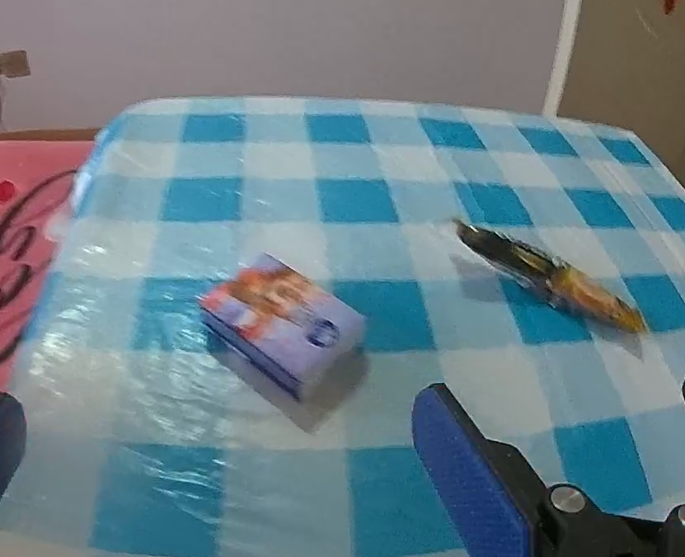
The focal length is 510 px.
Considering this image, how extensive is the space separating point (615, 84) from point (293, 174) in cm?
115.8

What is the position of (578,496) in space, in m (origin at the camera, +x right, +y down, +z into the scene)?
(0.045, 0.039, 0.080)

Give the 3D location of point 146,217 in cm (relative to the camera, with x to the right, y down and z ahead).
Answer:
(-13.7, -4.3, 33.5)

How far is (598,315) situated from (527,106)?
57.63 inches

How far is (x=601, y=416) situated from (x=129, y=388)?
0.863ft

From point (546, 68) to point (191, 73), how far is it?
114.1cm

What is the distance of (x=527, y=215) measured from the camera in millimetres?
390

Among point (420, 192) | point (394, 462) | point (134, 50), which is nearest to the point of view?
point (394, 462)

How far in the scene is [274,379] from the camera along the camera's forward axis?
0.25 meters

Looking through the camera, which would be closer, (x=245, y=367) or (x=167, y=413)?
(x=167, y=413)

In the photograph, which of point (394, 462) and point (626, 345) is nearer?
point (394, 462)

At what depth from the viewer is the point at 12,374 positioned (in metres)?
0.23

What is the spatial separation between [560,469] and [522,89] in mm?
1540

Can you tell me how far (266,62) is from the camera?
1.39m

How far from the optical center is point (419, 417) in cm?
12.0

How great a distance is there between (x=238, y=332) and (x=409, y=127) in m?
0.31

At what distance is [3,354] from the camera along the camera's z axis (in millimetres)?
352

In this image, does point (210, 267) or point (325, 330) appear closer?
point (325, 330)

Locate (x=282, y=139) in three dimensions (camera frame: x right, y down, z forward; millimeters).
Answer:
(-50, -121, 429)

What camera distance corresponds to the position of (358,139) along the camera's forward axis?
0.45m

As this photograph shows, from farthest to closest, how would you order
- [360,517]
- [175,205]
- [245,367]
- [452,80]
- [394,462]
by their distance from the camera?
[452,80]
[175,205]
[245,367]
[394,462]
[360,517]

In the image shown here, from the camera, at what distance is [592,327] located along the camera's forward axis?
309mm

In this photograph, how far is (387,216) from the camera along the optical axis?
366 millimetres
